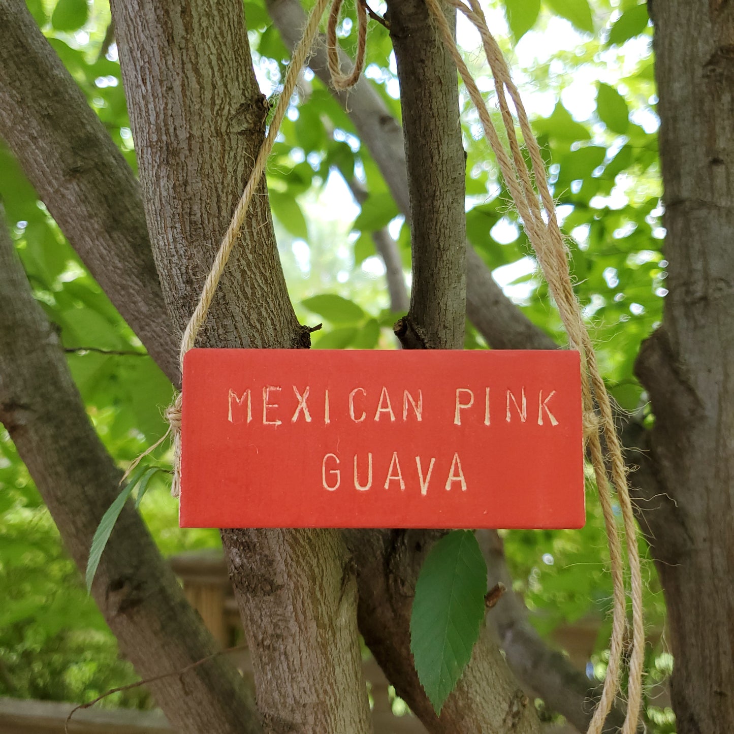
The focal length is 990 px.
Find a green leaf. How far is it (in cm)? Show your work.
Pixel: (447, 612)
Edge pixels: (437, 713), (460, 530)
Size in pixels = √((460 - 437)² + (713 - 530)²) = 184 px
Actual size ≈ 6.6 cm
Distance = focal length · actual size / size in pixels = 990 · 6.6 / 184 = 35.5 cm
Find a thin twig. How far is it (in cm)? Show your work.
Pixel: (104, 351)
Edge pixels: (64, 349), (148, 354)
Size in pixels = √((148 - 64)² + (354 - 349)²) = 84 px
Actual size ≈ 4.1 cm
Distance = focal length · actual size / size in pixels = 990 · 4.1 / 84 = 48.3 cm
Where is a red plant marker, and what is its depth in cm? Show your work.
Pixel: (382, 437)
Edge pixels: (183, 437), (579, 440)
Size in pixels = √((579 - 183)² + (440 - 437)²) = 396 px
Actual size ≈ 13.3 cm
Distance = focal length · actual size / size in pixels = 990 · 13.3 / 396 = 33.2 cm
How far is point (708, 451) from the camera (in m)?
0.428
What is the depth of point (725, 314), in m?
0.433
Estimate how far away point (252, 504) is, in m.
0.326
